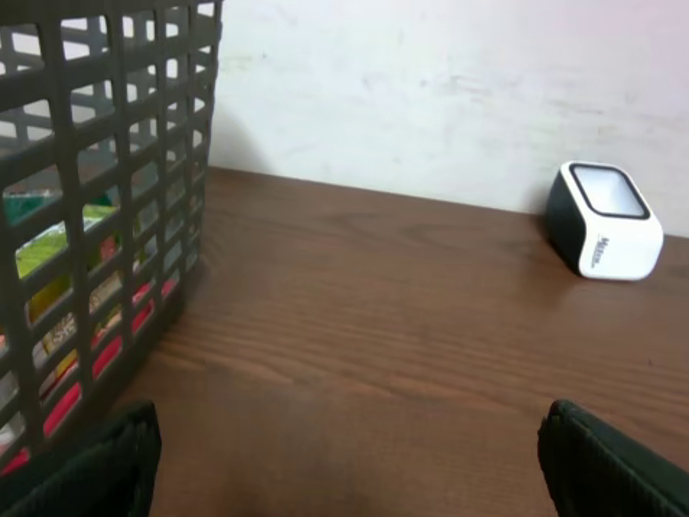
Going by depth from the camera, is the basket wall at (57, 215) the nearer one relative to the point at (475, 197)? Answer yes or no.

Yes.

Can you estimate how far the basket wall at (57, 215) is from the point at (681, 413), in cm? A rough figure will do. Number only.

41

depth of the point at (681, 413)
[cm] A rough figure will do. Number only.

34

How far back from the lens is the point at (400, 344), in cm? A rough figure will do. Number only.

36

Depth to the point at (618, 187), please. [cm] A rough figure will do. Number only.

51

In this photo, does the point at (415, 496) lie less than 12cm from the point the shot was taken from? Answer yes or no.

No.

